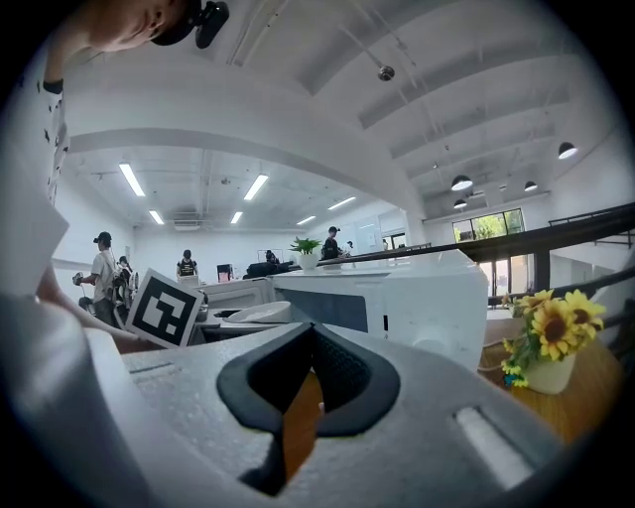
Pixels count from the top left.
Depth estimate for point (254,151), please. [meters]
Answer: 1.27 m
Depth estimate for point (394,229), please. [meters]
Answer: 4.58 m
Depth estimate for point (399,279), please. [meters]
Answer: 0.14 m
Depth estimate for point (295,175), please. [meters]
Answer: 3.88 m
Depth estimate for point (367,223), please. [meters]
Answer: 4.95 m
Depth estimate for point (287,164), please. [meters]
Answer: 1.58 m
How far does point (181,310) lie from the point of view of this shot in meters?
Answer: 0.11 m
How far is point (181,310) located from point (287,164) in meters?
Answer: 1.84 m
